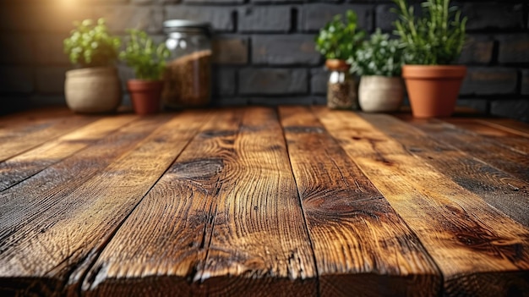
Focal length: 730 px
what is distance of the terracotta pot @ (x=433, y=88) to the camera
Report lengths in feet. Answer in JSON. -> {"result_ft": 5}
Is the breadth of the glass jar @ (x=188, y=64) smaller than 0.2 feet? Answer in JSON. -> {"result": false}
So which is larger, the potted plant @ (x=337, y=57) or else the metal jar lid @ (x=187, y=26)? Answer in JSON. -> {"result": "potted plant"}
